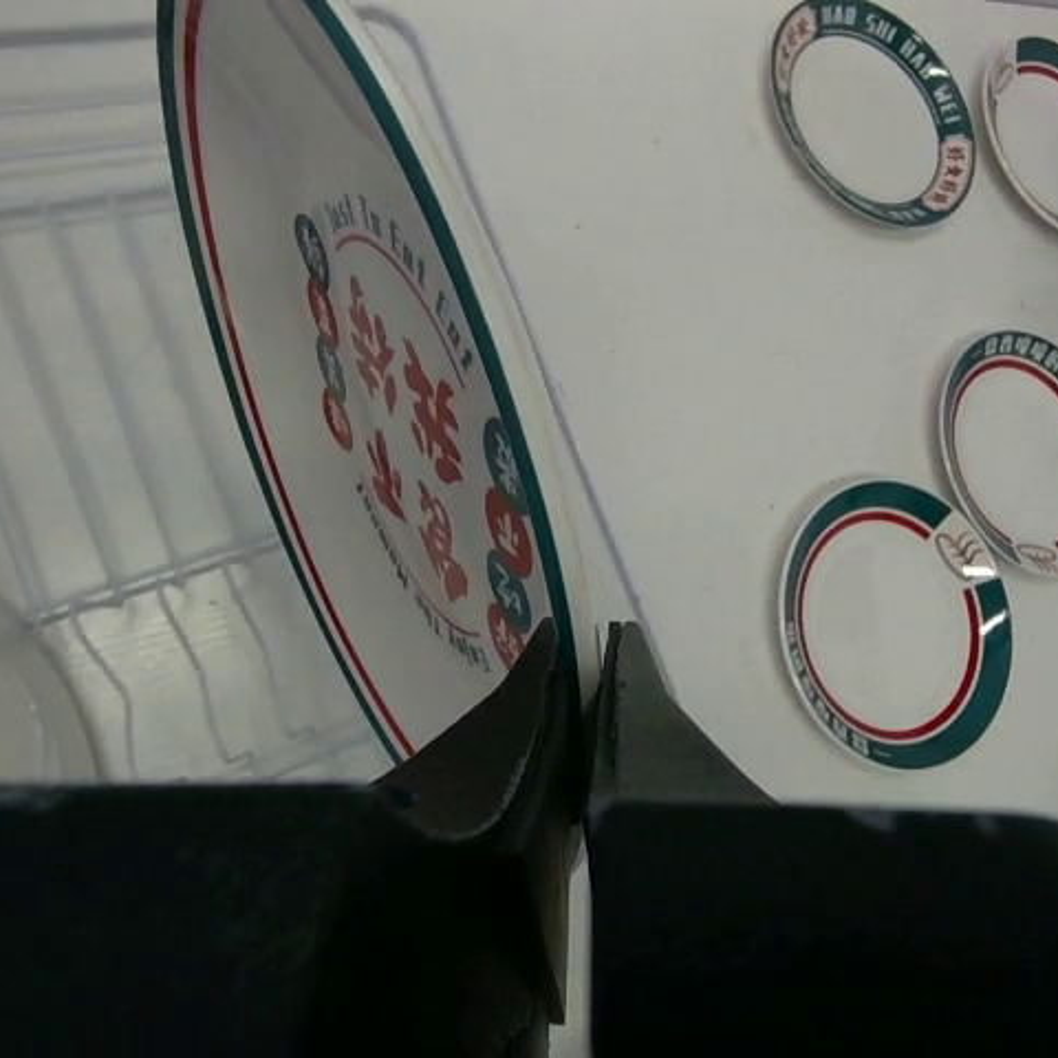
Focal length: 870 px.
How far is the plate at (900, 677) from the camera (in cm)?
60.6
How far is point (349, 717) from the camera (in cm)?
44.9
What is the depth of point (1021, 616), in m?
0.656
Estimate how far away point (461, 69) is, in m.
0.551
